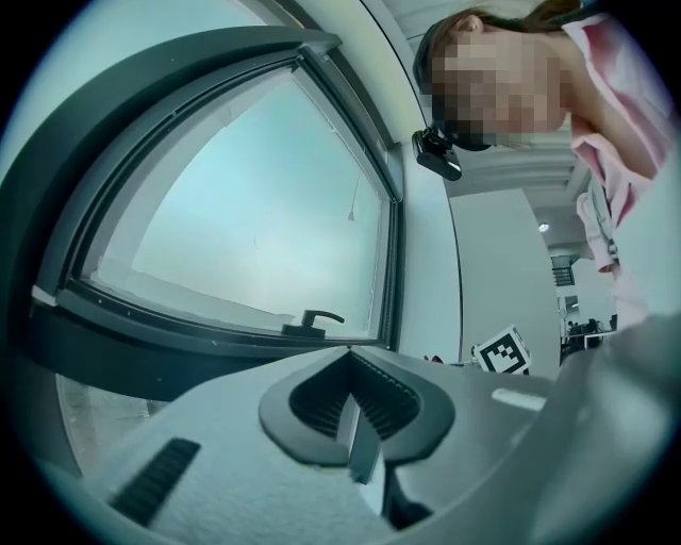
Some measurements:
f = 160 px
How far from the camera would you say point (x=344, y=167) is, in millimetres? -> Estimated at 569 mm.
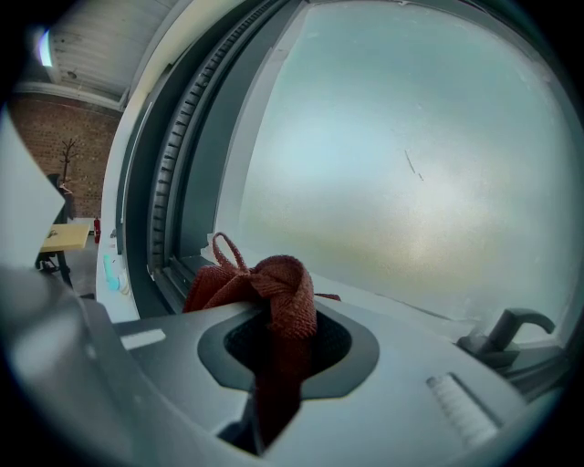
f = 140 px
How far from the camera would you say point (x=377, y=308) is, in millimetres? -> Estimated at 105 mm.
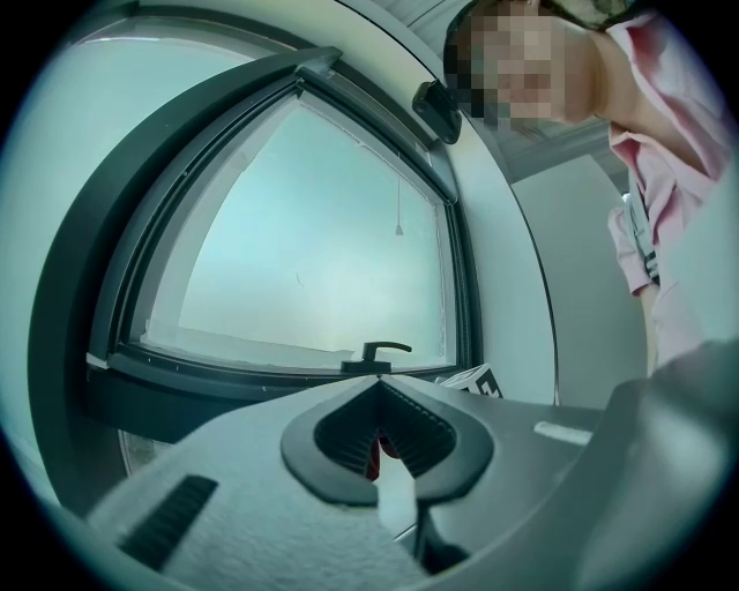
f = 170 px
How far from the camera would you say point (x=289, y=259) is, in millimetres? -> Estimated at 305 mm.
